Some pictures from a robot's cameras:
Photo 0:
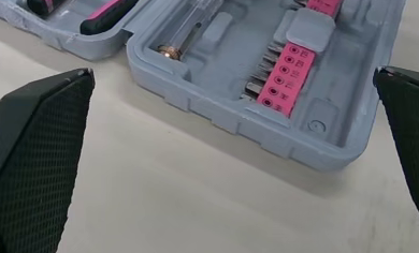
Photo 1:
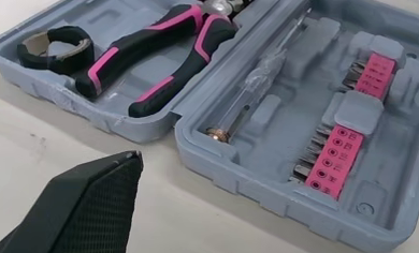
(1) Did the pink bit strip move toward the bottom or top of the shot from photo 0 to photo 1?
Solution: bottom
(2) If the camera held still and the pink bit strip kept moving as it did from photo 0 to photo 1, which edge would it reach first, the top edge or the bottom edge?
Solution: the bottom edge
